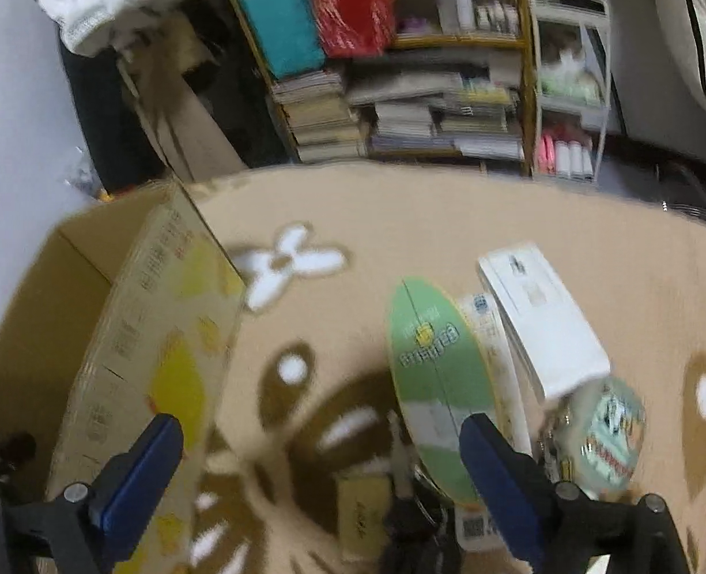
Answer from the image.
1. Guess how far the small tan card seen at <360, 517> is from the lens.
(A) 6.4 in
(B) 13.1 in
(A)
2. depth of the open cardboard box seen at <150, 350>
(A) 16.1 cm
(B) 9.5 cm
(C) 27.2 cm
(A)
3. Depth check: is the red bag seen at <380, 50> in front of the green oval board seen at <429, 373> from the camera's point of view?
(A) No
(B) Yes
(A)
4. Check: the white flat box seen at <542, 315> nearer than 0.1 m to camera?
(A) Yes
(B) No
(B)
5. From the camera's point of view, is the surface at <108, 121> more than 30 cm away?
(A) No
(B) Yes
(B)
